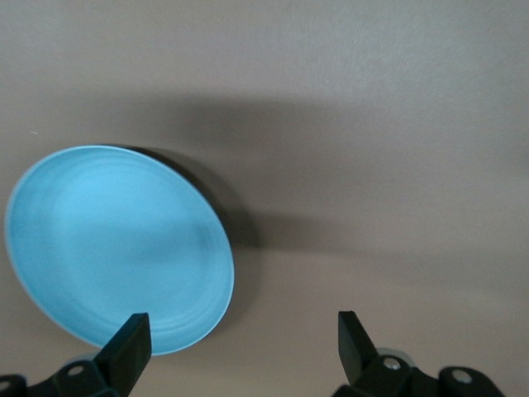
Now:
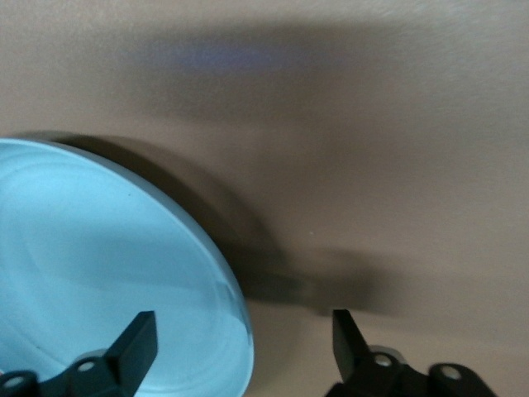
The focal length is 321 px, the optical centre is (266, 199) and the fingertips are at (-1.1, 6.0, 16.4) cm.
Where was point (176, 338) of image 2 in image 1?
[176, 290]
